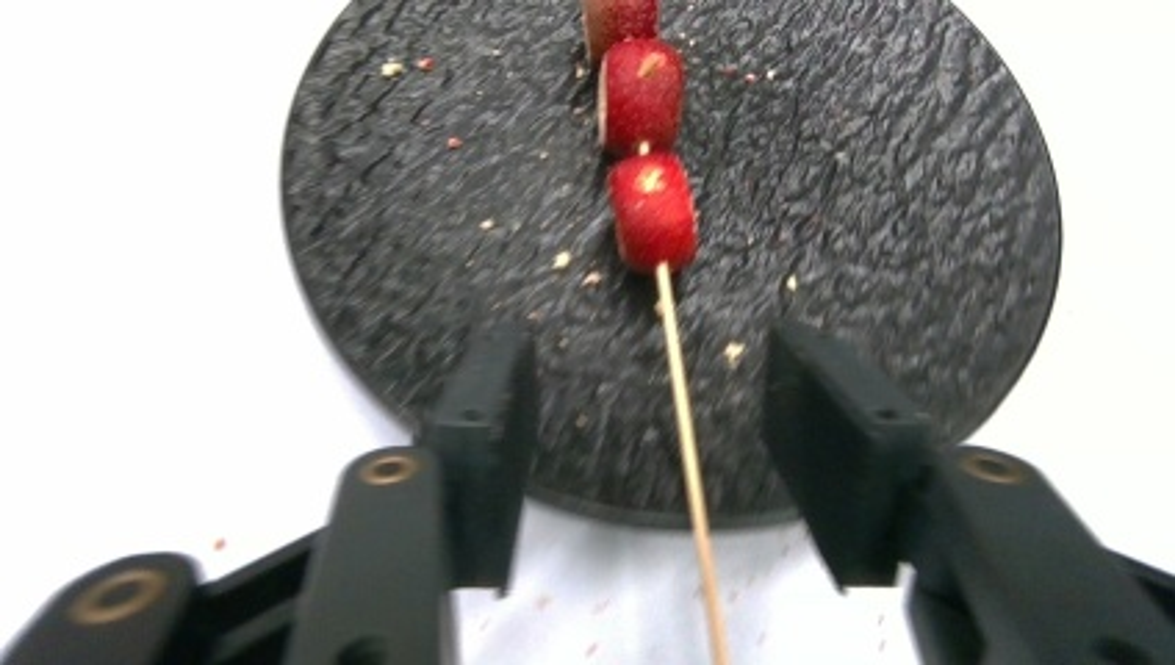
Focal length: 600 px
Can the hand, opened 3.8 cm, get around the red-skinned slice at (649, 195)?
Yes.
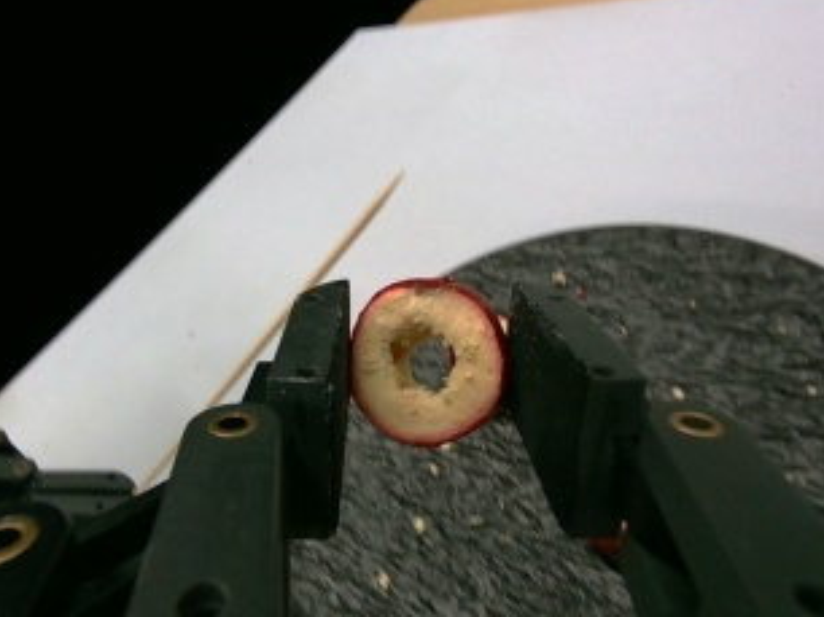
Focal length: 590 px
Can the hand, opened 5 cm, get around the round red-skinned slice?
Yes.
